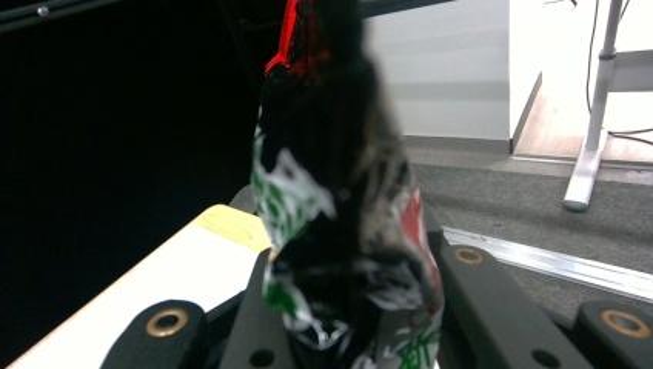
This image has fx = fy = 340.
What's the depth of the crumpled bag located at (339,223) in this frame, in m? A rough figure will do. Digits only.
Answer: 0.05
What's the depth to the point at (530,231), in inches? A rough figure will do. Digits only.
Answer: 44
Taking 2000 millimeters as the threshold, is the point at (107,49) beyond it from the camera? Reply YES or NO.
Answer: NO
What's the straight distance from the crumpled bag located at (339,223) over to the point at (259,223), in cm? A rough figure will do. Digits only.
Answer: 44
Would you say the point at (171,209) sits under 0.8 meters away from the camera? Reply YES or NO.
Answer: NO
